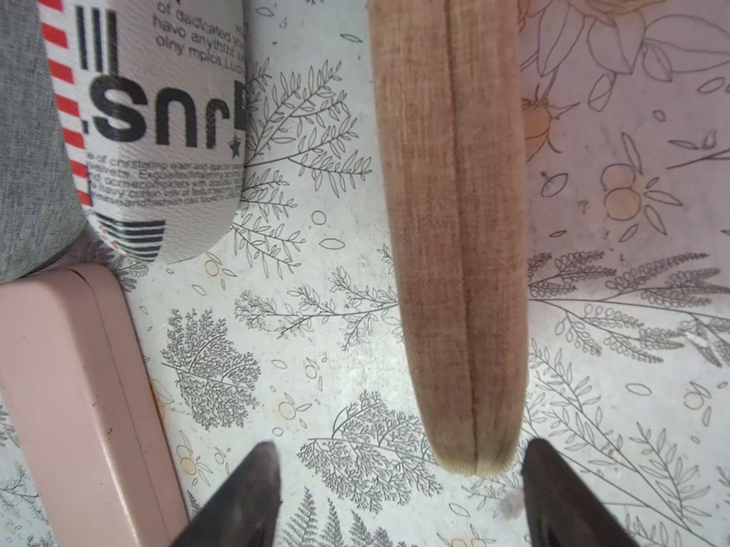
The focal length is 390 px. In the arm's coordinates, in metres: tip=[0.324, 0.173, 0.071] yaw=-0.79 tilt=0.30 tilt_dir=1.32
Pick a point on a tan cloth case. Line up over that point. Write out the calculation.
Tan cloth case: pixel (450, 176)
Where the gripper would land: (425, 352)
Offset right in the image ≈ 0.009 m
Offset up in the image ≈ 0.066 m
Image right, in the arm's axes = (cos(yaw), sin(yaw)) = (cos(-0.79), sin(-0.79)) = (0.704, -0.710)
Image up, in the arm's axes = (-sin(yaw), cos(yaw)) = (0.710, 0.704)
Move = offset right * image right + offset up * image up = 0.009 * (0.704, -0.710) + 0.066 * (0.710, 0.704) = (0.053, 0.040) m
Goal = tip + move = (0.324, 0.173) + (0.053, 0.040) = (0.377, 0.213) m
Distance to move = sqrt(0.053^2 + 0.040^2) = 0.066 m
Lined up already (within 0.02 m)? 0.066 >= 0.02, so no
